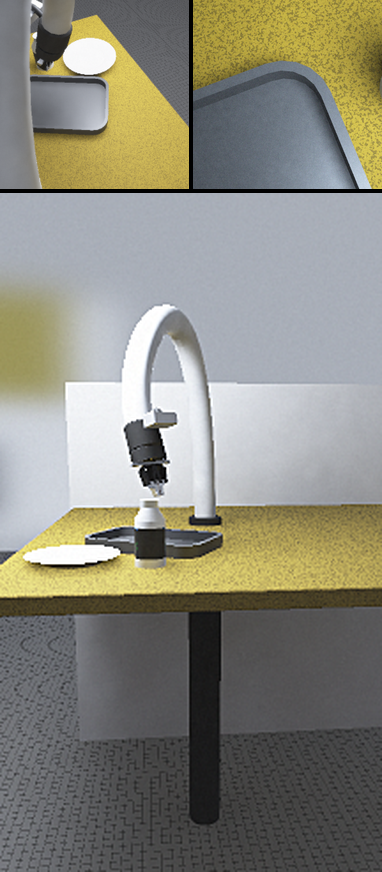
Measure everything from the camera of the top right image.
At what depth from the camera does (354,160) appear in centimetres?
20.6

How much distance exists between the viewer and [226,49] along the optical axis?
0.258 m

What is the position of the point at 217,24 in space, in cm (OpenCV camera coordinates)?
(-6.0, -6.1, 26.4)

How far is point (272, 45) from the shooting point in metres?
0.256

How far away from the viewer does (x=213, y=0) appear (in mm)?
269

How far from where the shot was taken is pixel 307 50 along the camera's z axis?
0.252 meters

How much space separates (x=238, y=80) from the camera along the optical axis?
0.738 ft

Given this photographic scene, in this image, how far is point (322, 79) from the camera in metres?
0.220

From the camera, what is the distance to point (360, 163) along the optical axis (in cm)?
20.5

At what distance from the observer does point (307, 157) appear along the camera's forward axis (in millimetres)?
231

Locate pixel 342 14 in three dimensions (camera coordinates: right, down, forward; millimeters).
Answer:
(47, -68, 257)
